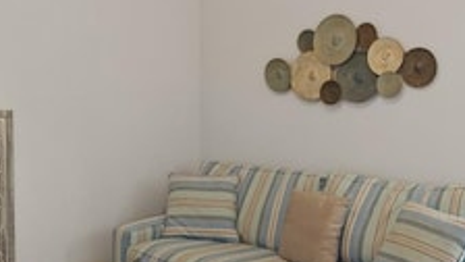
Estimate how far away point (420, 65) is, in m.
3.516
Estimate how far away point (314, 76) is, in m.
3.980
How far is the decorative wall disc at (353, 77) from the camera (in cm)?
378.0
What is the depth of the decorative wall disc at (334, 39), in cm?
385.7
